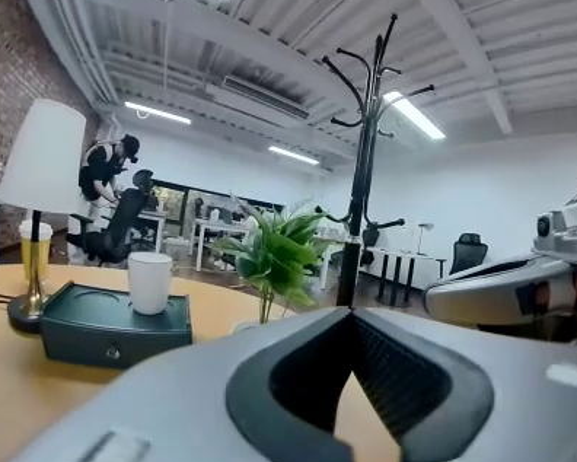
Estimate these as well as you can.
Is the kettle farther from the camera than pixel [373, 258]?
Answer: Kettle not found.
What depth would a depth sensor at the camera report for the plant? A rough figure will do.
Answer: 28 cm.
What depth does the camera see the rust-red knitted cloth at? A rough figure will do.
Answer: No rust-red knitted cloth in view.
Please report the distance between the lens and pixel [507, 146]. A rough figure will do.
Answer: 203 cm.
